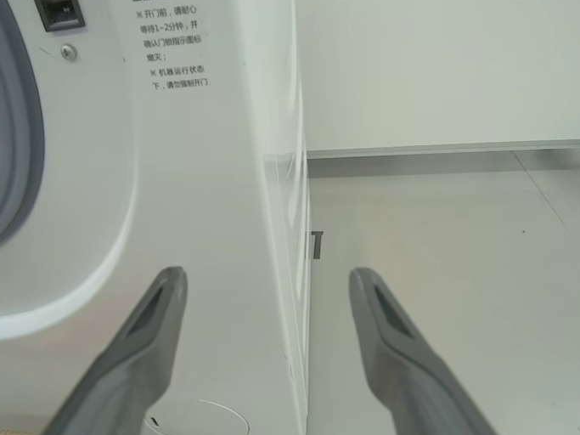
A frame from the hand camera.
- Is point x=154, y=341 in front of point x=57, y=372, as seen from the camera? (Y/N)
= Y
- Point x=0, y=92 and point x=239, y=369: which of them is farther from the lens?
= point x=239, y=369
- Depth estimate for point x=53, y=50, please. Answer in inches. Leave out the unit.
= 7.8
